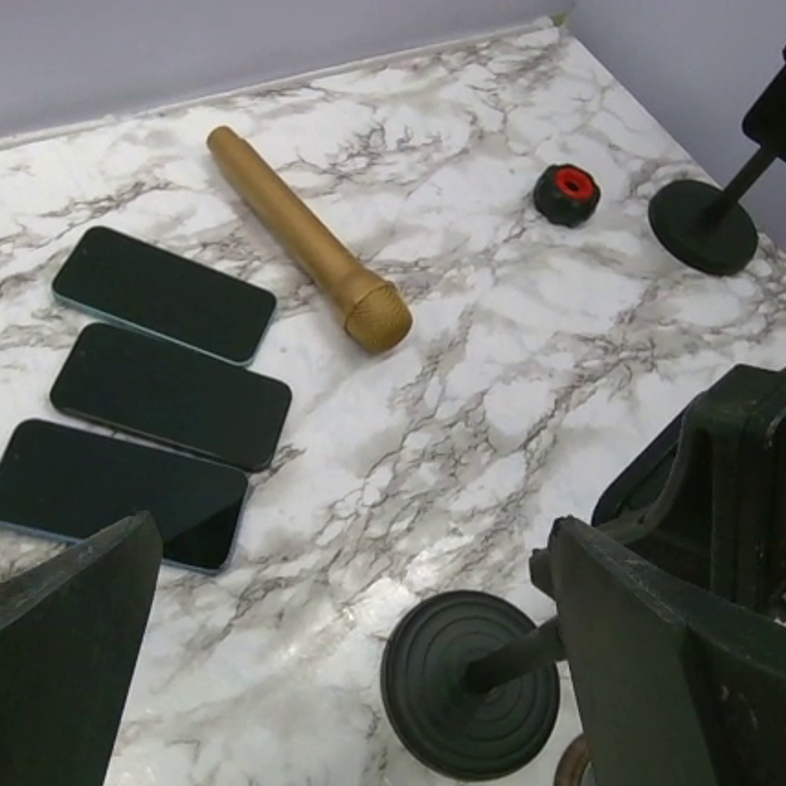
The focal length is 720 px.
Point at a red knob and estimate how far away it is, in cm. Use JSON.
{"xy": [566, 190], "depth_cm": 64.9}
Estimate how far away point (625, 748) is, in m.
0.11
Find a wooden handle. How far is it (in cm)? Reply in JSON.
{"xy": [307, 235], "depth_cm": 53.7}
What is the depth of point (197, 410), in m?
0.48
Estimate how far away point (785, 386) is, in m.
0.14
